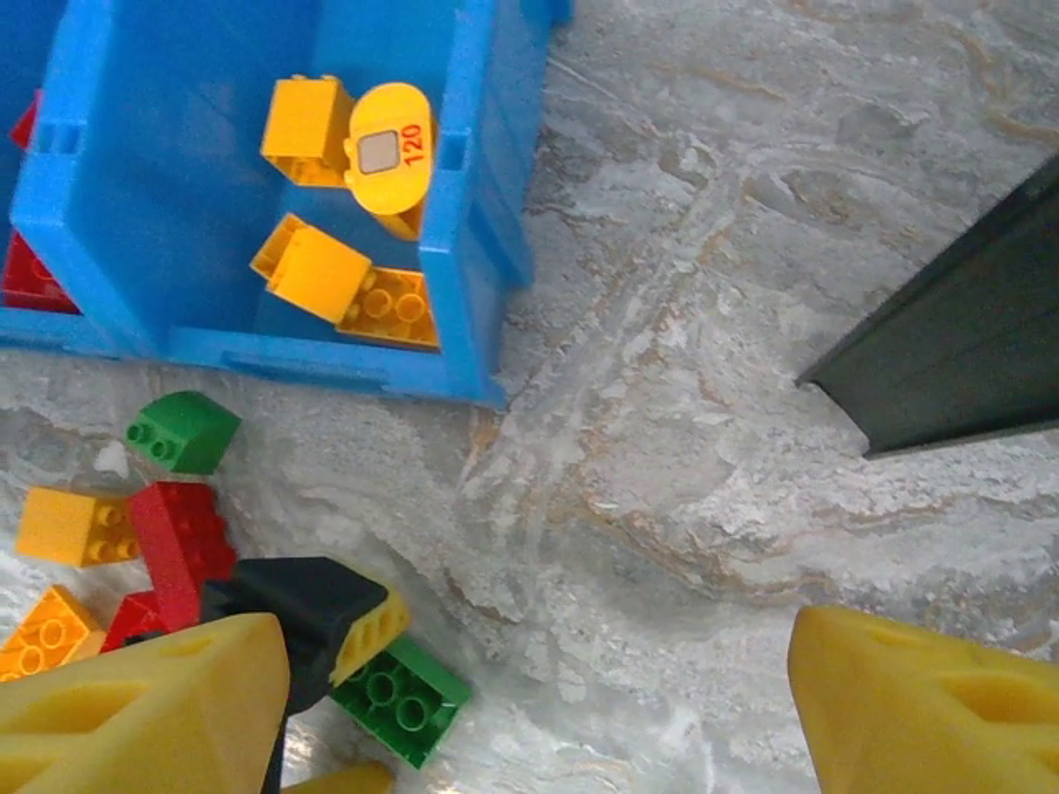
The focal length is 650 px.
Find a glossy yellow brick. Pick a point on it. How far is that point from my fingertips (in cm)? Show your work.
Where the fingertips would meet: pixel (539, 642), depth ≈ 9.3 cm
Glossy yellow brick: pixel (310, 111), depth ≈ 29.7 cm
Forward = object depth − fingertip depth = 29.7 − 9.3 = 20.4 cm
Right of the fingertips ≈ -10.3 cm
Down from the fingertips ≈ -16.8 cm
Straight-line distance = √(forward² + right² + down²) = √(20.4² + (-10.3)² + (-16.8)²) = 28.4 cm
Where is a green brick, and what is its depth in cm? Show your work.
Location: (182, 430)
Opposite edges: (144, 407), (222, 454)
Apparent size = √((222 − 144)² + (454 − 407)²) = 91 px
Actual size ≈ 4.0 cm
Depth = focal length × actual size ÷ apparent size = 650 × 4.0 ÷ 91 = 28.6 cm
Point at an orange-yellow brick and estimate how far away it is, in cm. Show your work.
Location: (68, 528)
Opposite edges: (75, 566), (82, 494)
Apparent size = √((82 − 75)² + (566 − 494)²) = 72 px
Actual size ≈ 3.3 cm
Depth = focal length × actual size ÷ apparent size = 650 × 3.3 ÷ 72 = 29.8 cm
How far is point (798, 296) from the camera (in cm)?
27.5
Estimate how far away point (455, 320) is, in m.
0.212
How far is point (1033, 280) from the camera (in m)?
0.113
